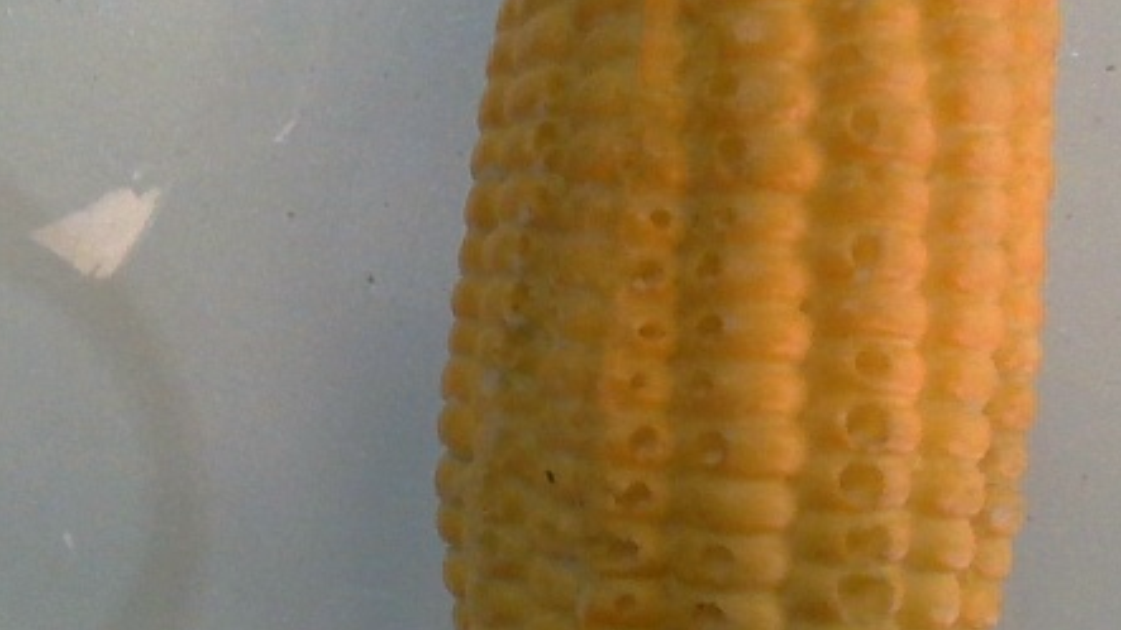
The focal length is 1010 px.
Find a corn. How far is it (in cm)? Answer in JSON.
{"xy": [737, 380], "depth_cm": 6.2}
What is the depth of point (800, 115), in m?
0.061
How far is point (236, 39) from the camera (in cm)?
11.9
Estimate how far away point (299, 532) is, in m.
0.126
